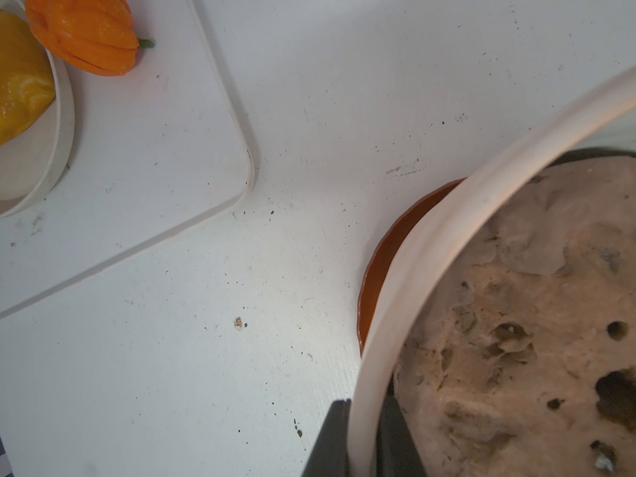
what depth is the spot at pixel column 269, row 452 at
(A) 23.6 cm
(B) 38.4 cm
A

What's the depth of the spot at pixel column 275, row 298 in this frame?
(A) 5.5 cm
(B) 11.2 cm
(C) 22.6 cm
C

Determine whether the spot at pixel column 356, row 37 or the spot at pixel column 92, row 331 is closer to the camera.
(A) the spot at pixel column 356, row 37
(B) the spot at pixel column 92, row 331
A

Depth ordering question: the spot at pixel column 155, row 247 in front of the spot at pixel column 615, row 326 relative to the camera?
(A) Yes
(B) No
B

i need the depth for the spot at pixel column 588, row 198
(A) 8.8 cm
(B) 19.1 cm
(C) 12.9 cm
A

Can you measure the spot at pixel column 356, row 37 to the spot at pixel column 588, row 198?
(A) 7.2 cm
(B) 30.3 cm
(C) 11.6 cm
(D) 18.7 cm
D

